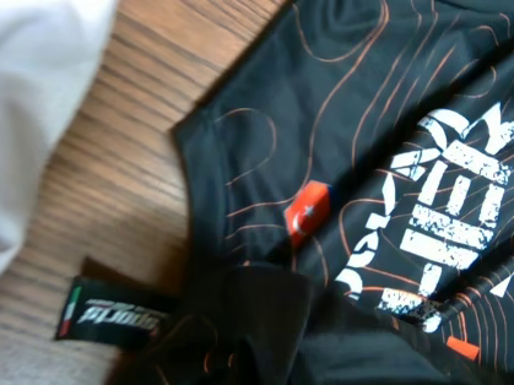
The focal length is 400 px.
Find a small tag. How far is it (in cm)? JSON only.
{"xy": [114, 314], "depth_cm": 17.5}
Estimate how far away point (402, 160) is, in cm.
20.0
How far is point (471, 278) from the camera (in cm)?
22.7
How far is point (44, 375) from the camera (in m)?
0.171
